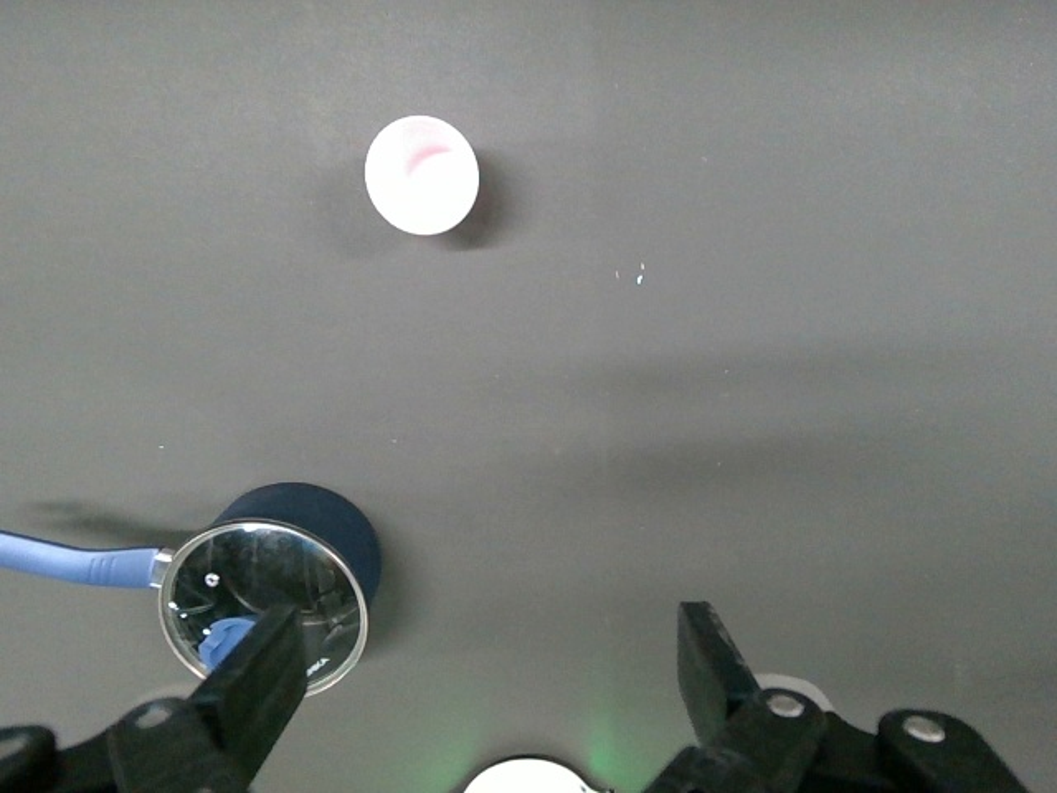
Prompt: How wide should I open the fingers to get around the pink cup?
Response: 3.0 in.

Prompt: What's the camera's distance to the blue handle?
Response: 19.8 in.

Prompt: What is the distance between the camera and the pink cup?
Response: 18.5 in.

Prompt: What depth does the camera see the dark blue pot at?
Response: 21.0 in.

